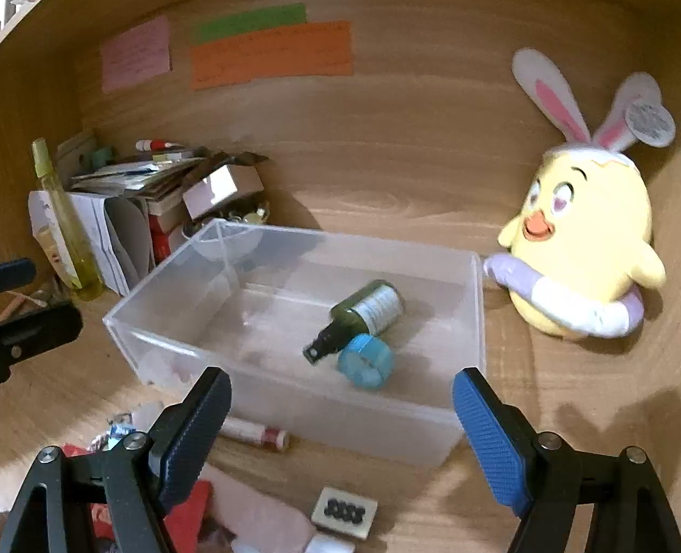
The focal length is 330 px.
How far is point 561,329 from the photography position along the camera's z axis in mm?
235

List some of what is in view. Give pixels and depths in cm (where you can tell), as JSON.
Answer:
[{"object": "clear plastic bin", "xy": [140, 316]}, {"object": "blue tape roll", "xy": [366, 359], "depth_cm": 22.9}, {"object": "small card", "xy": [344, 512], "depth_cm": 15.5}, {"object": "lip balm tube", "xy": [254, 433], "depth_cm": 20.3}, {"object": "dark green spray bottle", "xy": [364, 312], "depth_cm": 26.0}, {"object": "yellow bunny-eared plush", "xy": [583, 247], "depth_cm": 20.7}]

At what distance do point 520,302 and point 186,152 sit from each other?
40.5cm

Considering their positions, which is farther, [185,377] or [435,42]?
[435,42]

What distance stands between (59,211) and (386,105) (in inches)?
15.54

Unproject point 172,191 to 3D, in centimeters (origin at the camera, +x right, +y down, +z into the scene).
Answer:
(-19.8, -10.1, 34.9)

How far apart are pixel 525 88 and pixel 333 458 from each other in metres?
0.374

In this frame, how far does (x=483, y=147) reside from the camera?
1.056 feet

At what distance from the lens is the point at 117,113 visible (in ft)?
1.260

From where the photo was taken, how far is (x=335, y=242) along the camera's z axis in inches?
11.68

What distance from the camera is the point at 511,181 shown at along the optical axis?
33.3cm

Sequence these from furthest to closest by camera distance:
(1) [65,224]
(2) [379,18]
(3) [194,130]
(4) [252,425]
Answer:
(3) [194,130] > (1) [65,224] > (2) [379,18] > (4) [252,425]

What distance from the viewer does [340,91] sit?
32.7 centimetres

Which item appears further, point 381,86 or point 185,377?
point 381,86

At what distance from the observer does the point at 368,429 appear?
0.582ft

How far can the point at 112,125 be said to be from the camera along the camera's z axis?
0.396 meters

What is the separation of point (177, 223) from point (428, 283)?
297mm

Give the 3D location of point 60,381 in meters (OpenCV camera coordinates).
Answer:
(-0.287, 0.105, 0.240)
